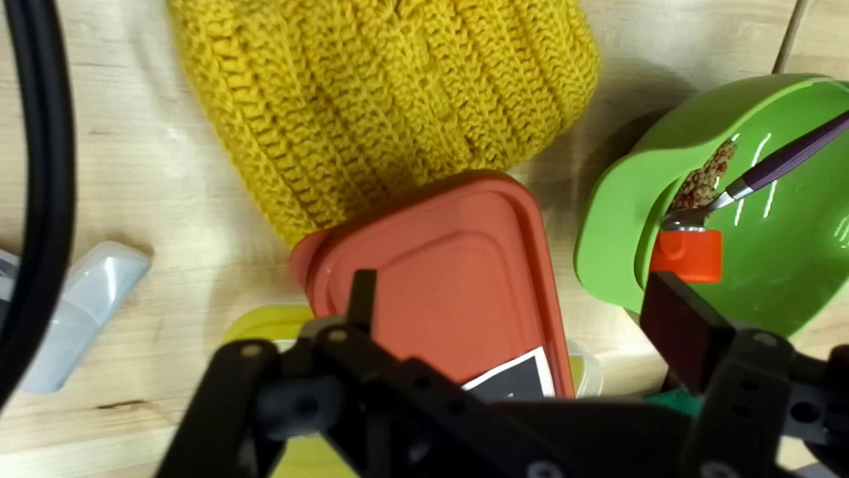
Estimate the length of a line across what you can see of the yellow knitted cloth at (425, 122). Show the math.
Physical span ≈ 19.7 cm
Opposite edges: (213, 122), (573, 122)
Span in pixels = 573 − 213 = 360 px
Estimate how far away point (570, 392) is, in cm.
28.7
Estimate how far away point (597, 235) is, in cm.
25.1
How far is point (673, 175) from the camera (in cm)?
24.3
